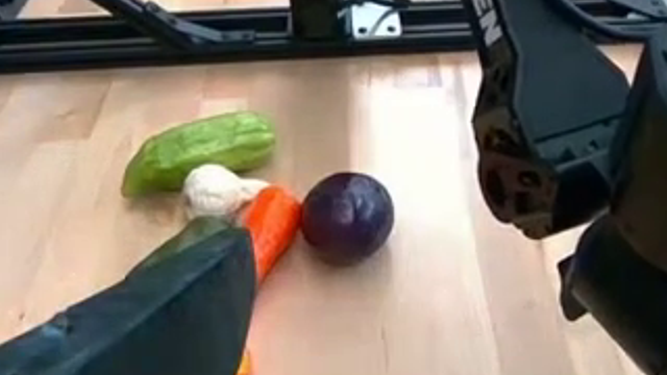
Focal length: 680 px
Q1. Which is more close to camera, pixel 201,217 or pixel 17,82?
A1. Pixel 201,217.

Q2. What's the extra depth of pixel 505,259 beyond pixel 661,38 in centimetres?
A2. 29.5cm.

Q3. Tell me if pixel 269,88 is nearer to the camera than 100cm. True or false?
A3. True.

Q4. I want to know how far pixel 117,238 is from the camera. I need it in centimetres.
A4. 55.7cm.

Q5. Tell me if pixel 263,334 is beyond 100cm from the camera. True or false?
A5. False.

